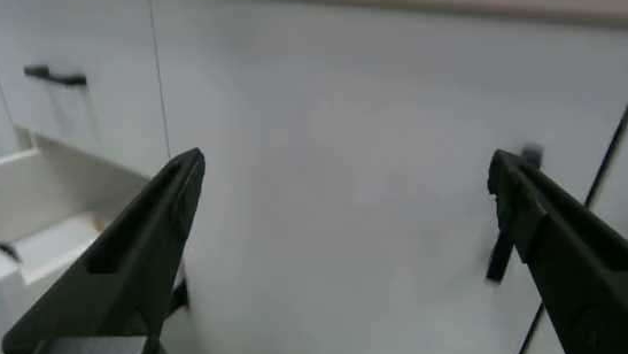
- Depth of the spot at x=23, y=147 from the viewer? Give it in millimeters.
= 649
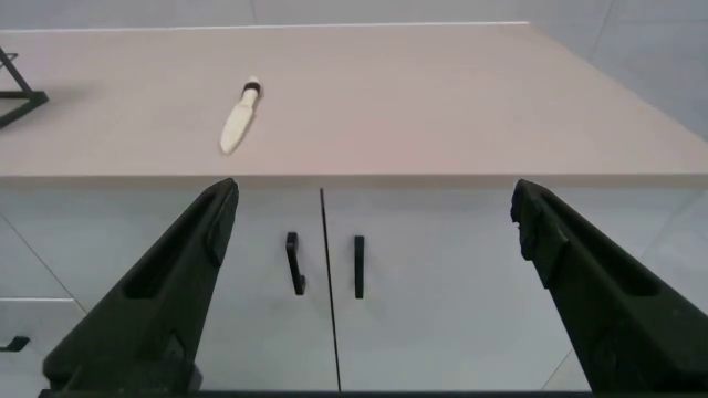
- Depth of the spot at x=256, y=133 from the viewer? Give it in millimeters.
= 416
